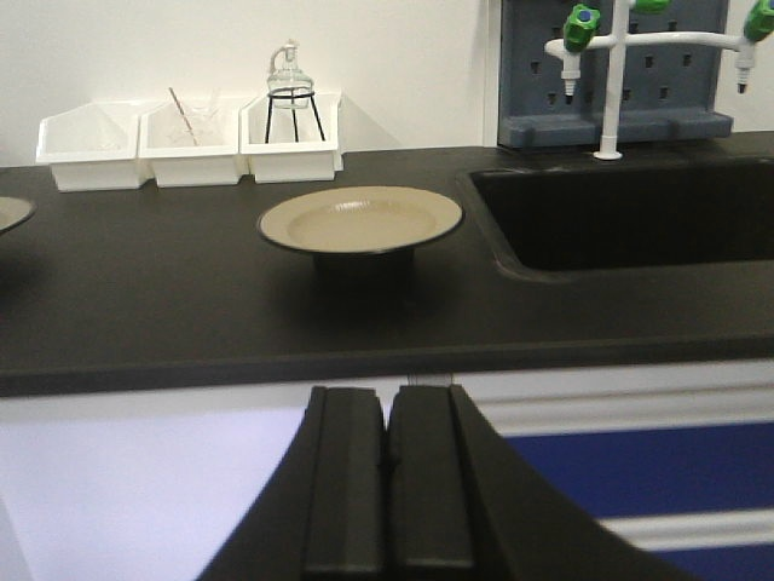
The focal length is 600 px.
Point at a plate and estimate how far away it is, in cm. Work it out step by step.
Location: (367, 218)
Opposite edges: (258, 220), (458, 220)
Apparent size = 458 - 258 = 200 px
True size ≈ 21.5 cm
Distance = focal length * true size / apparent size = 600 * 21.5 / 200 = 64.5 cm
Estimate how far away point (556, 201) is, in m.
0.99
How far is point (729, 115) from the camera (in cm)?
118.7
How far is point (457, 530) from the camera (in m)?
0.09
